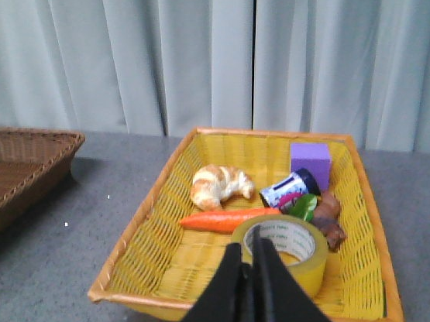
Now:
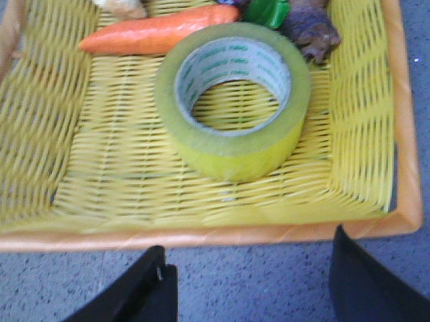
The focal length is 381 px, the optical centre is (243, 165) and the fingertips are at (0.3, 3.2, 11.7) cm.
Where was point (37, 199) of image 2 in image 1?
[140, 295]
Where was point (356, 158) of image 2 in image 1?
[359, 298]
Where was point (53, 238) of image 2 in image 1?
[161, 300]
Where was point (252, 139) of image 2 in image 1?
[291, 268]
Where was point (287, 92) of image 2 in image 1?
[313, 250]
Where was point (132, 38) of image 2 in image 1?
[216, 219]
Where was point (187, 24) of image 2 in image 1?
[251, 214]
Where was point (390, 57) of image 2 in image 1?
[375, 238]
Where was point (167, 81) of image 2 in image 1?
[239, 236]
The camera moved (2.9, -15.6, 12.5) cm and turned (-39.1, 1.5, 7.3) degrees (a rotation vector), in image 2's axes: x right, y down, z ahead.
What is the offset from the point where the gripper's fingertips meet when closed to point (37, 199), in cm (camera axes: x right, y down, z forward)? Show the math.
Match in image 1: (140, 295)
Lens distortion: small
Corrected for the turn = (140, 295) rotated by (39.1, -1.5, -7.3) degrees = (129, 38)
Shift in y = 38 − 199 = -161 px
Pixels from centre = 38 − 165 = -127 px
Depth = (focal length × move down − pixels from centre × move ahead) / shift = (381 × (-15.6) − (-127) × 12.5) / (-161) = (-5943.6 − (-1587.5)) / (-161) = -4356.1 / (-161) = 27.1 cm
Right of the camera ≈ -14.5 cm
Down from the camera ≈ 2.3 cm
From the fingertips = (right, down, depth) − fingertips = (-14.5, 2.3, 27.1) − (0.3, 3.2, 11.7) = (-14.8, -0.9, 15.4) cm
If I closed now, would that point be between the fingertips? no
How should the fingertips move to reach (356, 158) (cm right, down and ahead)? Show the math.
Match in image 1: (359, 298)
Lens distortion: small
Corrected for the turn = (359, 298) rotated by (39.1, -1.5, -7.3) degrees = (348, 12)
Shift in y = 12 − 158 = -146 px
Pixels from centre = 12 − 165 = -153 px
Depth = (focal length × move down − pixels from centre × move ahead) / shift = (381 × (-15.6) − (-153) × 12.5) / (-146) = (-5943.6 − (-1912.5)) / (-146) = -4031.1 / (-146) = 27.6 cm
Right of the camera = (x − centre x) × depth / focal length = (356 − 243) × 27.6 / 381 = 8.2 cm
Down from the camera = (y − centre y) × depth / focal length = (158 − 165) × 27.6 / 381 = -0.5 cm
From the fingertips = (right, down, depth) − fingertips = (8.2, -0.5, 27.6) − (0.3, 3.2, 11.7) = (7.9, -3.7, 15.9) cm
If I closed now, would that point be between the fingertips? no
